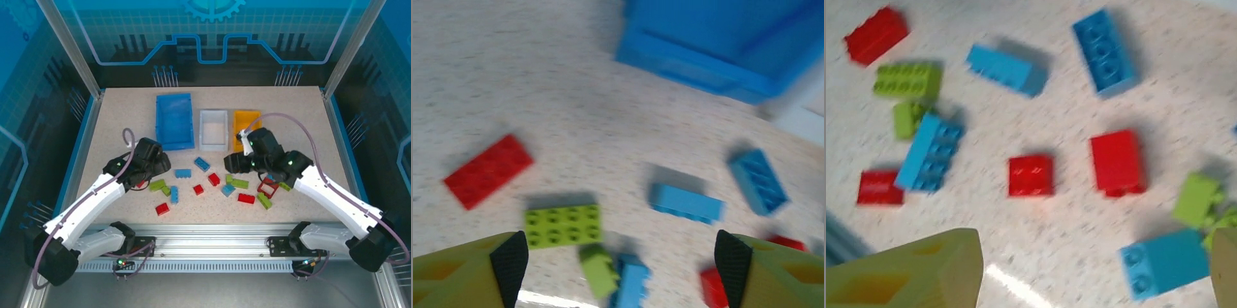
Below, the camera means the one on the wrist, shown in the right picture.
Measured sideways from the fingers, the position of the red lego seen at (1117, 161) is 1.7 centimetres to the right.
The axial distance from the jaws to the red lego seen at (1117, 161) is 15.9 centimetres.
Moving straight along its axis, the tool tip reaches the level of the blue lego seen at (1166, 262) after 11.0 centimetres.
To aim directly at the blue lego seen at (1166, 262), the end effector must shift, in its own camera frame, down.
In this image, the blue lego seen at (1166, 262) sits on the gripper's right.
